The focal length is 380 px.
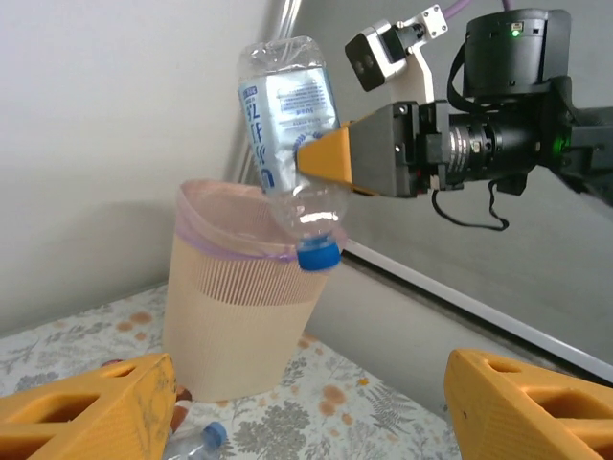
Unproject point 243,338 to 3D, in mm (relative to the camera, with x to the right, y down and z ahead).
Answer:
(-87, 161, 558)

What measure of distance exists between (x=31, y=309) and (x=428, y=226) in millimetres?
788

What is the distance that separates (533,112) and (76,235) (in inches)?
28.58

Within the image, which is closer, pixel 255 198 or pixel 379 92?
pixel 255 198

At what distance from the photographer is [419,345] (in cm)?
88.1

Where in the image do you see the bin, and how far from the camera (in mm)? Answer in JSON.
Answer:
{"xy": [239, 326], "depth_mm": 544}

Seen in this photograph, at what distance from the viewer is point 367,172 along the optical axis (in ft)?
0.821

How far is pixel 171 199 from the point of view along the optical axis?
33.66 inches

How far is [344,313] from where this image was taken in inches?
38.07

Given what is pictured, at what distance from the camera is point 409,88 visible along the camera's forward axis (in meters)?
0.291

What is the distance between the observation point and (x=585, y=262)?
679 mm

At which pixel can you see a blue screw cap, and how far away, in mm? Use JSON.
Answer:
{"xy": [317, 256], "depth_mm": 280}

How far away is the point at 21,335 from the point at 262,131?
1.981ft

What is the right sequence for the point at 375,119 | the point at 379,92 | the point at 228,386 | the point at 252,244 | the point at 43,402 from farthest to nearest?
the point at 379,92
the point at 228,386
the point at 252,244
the point at 375,119
the point at 43,402

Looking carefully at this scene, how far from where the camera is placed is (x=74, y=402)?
7.2cm

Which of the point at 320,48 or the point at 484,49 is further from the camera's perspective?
the point at 320,48

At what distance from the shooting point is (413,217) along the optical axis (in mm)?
823

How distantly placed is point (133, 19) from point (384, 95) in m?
0.498

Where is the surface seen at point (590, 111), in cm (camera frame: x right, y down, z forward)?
(21.4, -8.8, 27.8)

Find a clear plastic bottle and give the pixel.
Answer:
(285,115)
